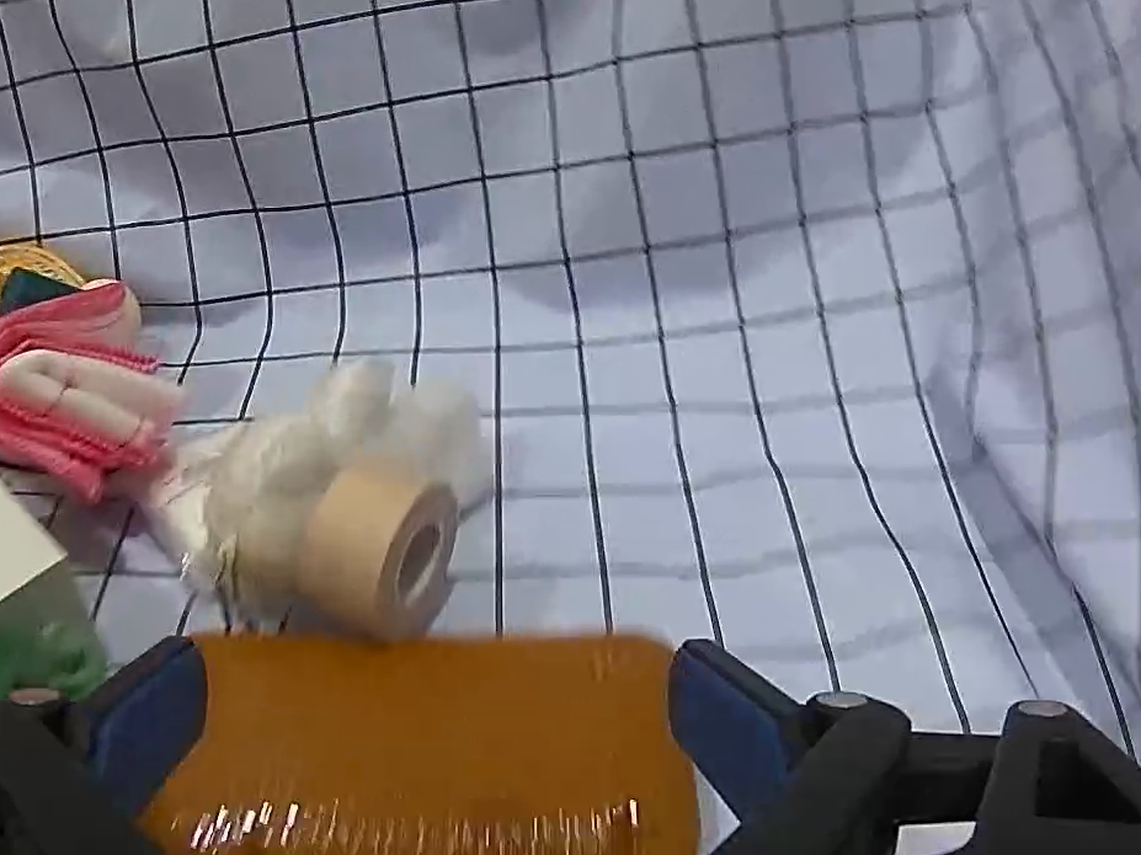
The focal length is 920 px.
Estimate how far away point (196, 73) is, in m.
0.360
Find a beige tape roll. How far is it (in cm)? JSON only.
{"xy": [377, 536], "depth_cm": 24.3}
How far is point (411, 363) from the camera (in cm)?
38.8
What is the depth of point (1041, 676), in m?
0.235
